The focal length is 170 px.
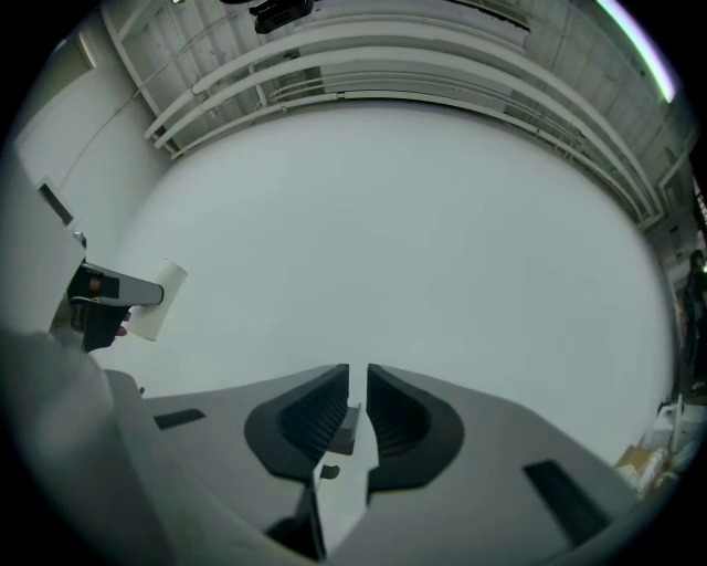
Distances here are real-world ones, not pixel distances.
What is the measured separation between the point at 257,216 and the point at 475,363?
1.983 feet

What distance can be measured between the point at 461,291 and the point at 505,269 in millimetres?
138

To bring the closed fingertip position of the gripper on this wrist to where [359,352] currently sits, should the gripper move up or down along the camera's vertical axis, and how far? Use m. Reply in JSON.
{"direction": "down", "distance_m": 0.063}

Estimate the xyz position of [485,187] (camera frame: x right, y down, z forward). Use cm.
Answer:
(40.3, -29.4, 39.8)

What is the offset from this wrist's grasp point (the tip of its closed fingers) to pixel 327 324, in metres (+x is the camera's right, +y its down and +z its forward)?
(-0.042, 0.021, 0.178)

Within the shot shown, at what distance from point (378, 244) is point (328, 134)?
0.649m

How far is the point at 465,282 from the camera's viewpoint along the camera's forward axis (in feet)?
0.959

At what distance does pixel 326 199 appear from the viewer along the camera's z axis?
1.328 ft

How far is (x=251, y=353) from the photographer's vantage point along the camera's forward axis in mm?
272

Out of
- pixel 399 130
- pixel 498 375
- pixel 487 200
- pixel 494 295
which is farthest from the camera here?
pixel 399 130

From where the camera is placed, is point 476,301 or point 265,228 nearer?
point 476,301

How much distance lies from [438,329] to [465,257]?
0.170m

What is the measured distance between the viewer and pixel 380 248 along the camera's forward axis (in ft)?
1.098

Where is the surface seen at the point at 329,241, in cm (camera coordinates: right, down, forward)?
(-5.5, -8.8, 35.1)

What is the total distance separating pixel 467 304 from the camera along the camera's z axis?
0.276 meters

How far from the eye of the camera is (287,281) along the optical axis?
1.061ft

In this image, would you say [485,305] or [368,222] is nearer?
[485,305]

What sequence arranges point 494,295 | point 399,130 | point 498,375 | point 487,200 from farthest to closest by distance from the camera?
point 399,130 > point 487,200 > point 494,295 > point 498,375

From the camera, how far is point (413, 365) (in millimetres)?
248

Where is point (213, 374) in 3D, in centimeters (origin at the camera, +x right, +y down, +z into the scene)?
(-29.2, 19.0, 25.6)

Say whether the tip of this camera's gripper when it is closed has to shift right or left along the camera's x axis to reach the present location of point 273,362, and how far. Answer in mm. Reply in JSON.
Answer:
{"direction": "left", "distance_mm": 140}

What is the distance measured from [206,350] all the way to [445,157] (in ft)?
2.932

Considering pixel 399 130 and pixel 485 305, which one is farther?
pixel 399 130

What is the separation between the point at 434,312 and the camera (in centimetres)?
27.7

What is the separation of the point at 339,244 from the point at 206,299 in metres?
0.351

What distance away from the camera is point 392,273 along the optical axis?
0.312 metres

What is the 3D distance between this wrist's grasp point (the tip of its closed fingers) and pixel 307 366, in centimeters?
19.2
